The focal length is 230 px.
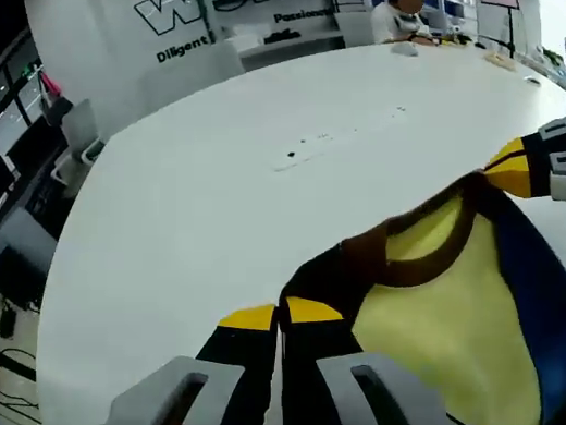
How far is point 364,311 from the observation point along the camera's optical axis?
0.507 feet

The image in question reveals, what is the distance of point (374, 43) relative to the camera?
41.75 inches

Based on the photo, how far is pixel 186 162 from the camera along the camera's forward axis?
1.171 ft

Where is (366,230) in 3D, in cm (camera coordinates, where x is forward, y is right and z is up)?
(20.5, 7.8, -1.7)

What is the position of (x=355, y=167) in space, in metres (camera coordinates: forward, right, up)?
(0.264, 0.087, 0.053)

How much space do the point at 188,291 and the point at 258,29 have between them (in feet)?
7.097

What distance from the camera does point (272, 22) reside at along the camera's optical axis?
6.073 feet

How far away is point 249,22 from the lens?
5.810 ft

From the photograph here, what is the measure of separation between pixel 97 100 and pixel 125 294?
2345 mm

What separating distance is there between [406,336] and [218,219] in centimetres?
21.9

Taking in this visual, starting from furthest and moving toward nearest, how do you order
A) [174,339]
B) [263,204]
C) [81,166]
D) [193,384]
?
[81,166], [263,204], [174,339], [193,384]

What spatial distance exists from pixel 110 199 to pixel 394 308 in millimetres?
458

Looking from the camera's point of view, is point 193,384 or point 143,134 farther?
point 143,134

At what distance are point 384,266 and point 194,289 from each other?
0.168 meters

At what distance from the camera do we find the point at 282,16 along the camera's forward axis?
184.2 centimetres

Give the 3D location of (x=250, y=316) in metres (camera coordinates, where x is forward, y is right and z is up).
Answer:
(0.089, -0.013, -0.044)

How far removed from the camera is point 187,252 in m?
0.230

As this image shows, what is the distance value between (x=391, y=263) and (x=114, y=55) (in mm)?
2568

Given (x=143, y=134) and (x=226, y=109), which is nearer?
(x=226, y=109)

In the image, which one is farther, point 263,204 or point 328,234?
point 263,204

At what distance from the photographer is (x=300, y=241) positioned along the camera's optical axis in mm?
213

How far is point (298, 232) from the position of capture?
22.0cm

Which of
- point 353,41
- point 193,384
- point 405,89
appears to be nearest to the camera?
point 193,384
